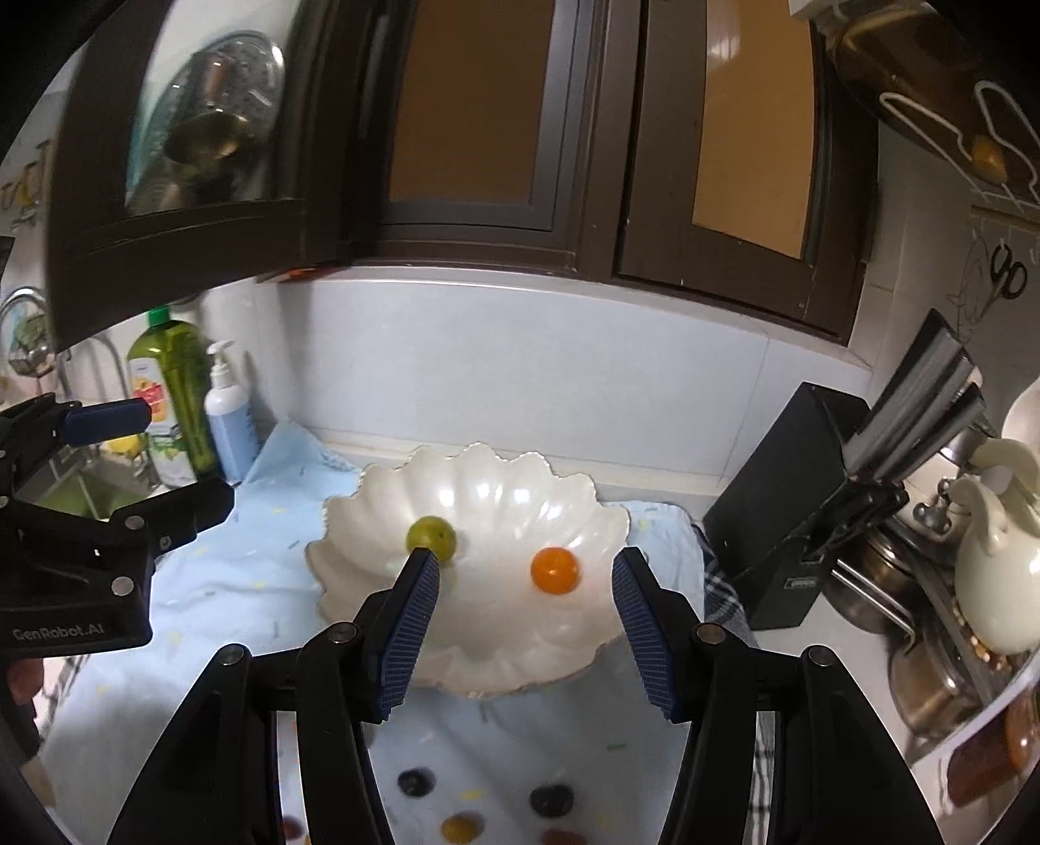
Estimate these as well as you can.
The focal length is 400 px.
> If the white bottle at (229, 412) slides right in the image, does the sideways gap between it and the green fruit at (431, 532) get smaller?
yes
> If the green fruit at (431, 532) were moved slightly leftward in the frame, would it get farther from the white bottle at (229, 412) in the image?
no
